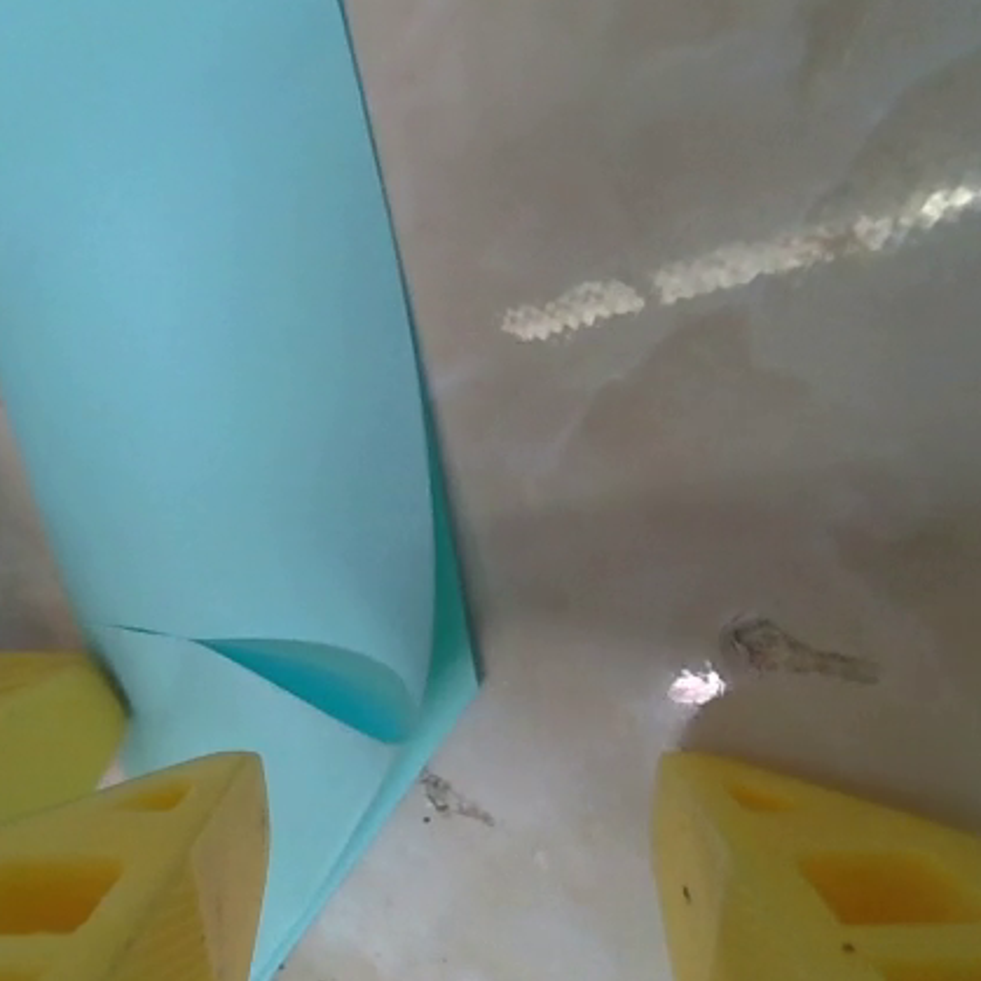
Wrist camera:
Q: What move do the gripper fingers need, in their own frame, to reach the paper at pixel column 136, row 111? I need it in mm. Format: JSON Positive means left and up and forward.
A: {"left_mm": 41, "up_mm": 60, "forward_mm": 54}
